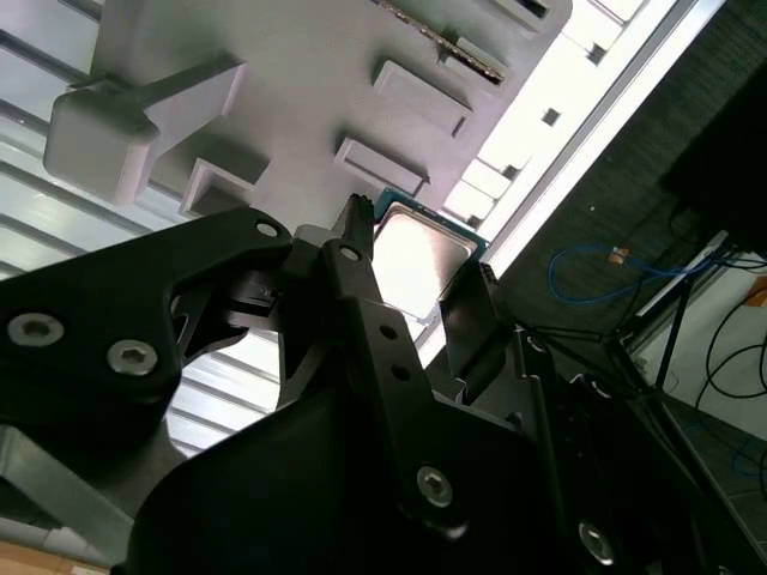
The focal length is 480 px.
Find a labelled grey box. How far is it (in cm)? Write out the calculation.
Location: (427, 101)
Edge pixels: (380, 73), (464, 124)
Size in the image = sqrt((464 - 380)^2 + (124 - 73)^2) = 98 px
Actual size: about 5.5 cm
Depth = focal length * actual size / size in the image = 480 * 5.5 / 98 = 26.9 cm
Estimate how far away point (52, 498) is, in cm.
6.1
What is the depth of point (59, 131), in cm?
14.7
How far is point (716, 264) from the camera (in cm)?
107.9
